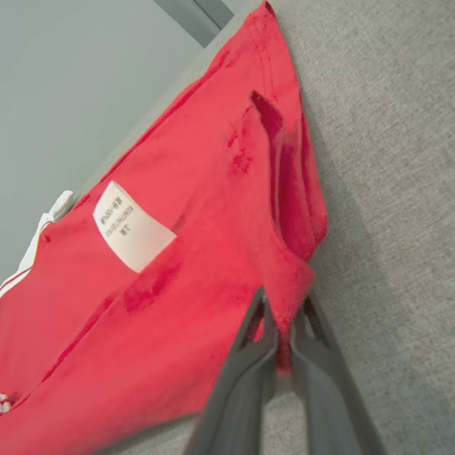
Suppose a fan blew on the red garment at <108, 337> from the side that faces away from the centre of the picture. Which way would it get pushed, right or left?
right
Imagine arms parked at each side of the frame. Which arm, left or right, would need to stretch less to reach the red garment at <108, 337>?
left
